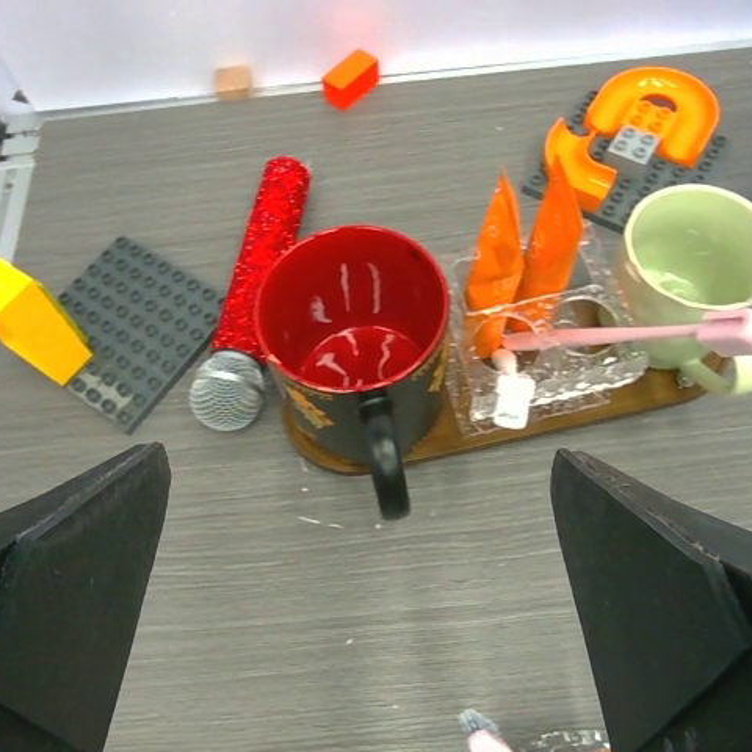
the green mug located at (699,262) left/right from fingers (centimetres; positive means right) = 22.0
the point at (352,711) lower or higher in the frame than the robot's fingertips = lower
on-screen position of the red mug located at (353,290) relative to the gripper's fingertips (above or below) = above
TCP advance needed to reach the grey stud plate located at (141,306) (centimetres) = 29.7
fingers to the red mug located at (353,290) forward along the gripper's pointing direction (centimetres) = 23.0
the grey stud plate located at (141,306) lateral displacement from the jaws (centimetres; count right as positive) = -17.2
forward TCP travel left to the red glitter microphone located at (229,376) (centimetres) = 20.4
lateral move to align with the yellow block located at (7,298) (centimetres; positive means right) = -22.1
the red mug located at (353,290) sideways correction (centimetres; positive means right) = -0.6
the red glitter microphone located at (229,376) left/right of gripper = left
